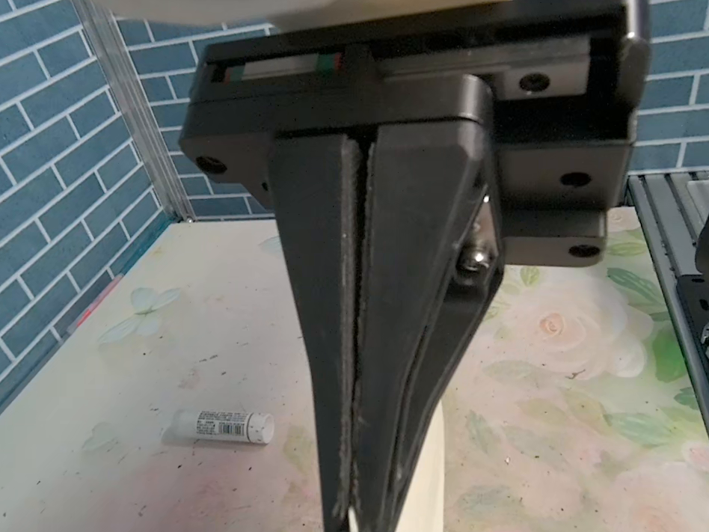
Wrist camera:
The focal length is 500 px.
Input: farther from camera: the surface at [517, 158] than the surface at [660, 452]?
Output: no
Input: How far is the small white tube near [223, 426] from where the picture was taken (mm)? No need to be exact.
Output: 473
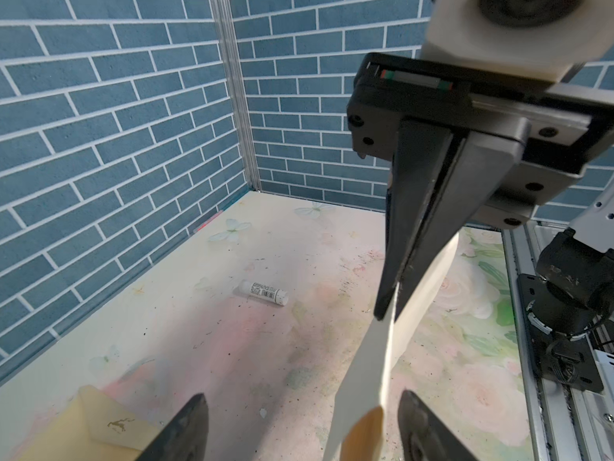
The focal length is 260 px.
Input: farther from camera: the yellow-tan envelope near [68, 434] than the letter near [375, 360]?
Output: yes
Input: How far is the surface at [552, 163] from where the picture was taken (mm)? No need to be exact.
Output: 117
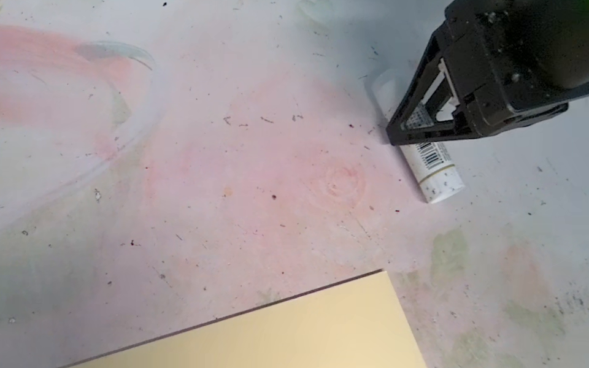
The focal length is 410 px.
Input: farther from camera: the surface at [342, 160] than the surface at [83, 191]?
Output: yes
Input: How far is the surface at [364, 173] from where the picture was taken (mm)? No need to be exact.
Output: 335
